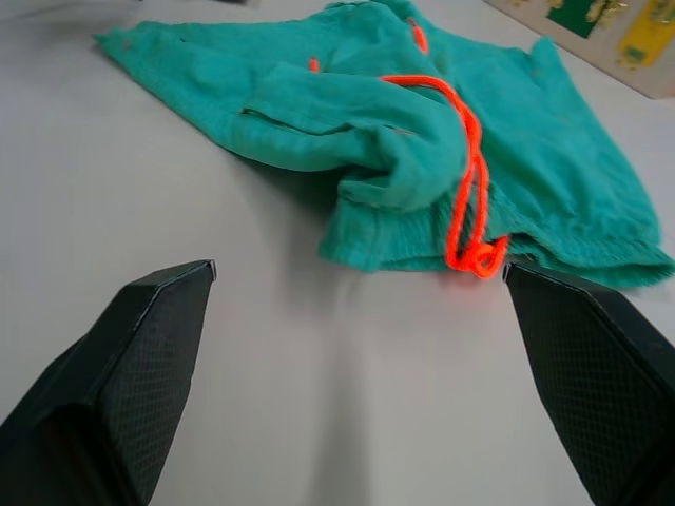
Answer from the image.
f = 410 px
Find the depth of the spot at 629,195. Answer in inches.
Roughly 10.8 inches from the viewpoint.
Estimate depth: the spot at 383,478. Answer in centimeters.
Its depth is about 13.2 centimeters.
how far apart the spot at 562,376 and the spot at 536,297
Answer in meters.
Close to 0.017 meters.
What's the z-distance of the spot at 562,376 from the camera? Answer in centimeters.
That's 7.7 centimeters.
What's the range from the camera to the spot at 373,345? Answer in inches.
That's 6.5 inches.
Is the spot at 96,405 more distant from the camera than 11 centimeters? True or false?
false
